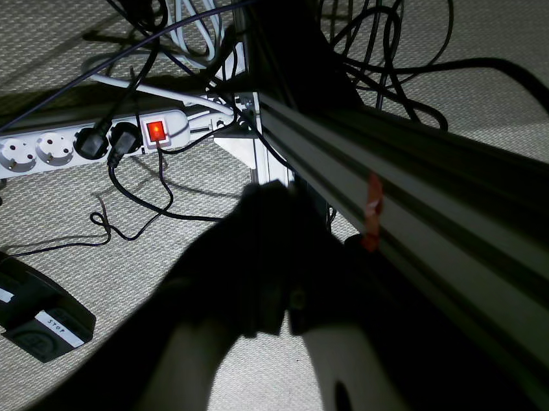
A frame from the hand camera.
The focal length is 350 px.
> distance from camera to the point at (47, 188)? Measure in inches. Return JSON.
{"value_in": 20.6}
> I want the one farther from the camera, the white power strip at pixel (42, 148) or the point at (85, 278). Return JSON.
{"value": "point at (85, 278)"}
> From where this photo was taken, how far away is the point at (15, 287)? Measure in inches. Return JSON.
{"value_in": 21.1}
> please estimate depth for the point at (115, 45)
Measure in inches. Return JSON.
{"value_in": 18.3}
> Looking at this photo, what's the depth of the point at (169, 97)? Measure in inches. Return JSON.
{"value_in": 18.4}
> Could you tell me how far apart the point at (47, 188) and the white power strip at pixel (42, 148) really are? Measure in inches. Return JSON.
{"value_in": 3.9}
